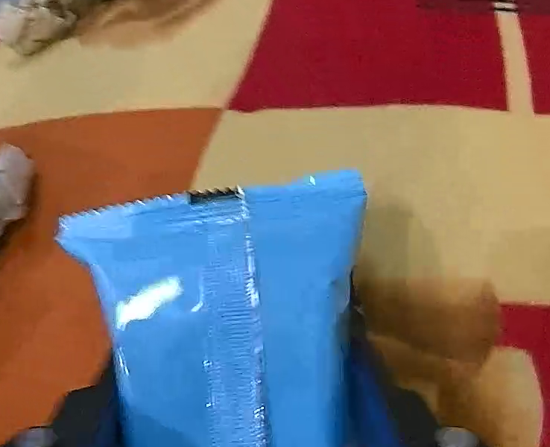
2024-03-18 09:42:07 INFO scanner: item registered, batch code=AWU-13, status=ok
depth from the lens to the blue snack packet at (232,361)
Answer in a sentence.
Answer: From the lens, the blue snack packet at (232,361) is about 3.6 inches away.
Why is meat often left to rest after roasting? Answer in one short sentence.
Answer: Resting helps the meat keep more of its juices when it is cut.
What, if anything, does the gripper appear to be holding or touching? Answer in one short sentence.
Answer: It appears to be holding a shiny blue packet.
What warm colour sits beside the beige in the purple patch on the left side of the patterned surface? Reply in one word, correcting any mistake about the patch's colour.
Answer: Orange
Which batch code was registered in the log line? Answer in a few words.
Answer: Batch code AWU-13
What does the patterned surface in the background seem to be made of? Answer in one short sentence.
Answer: It seems to be made of fabric.
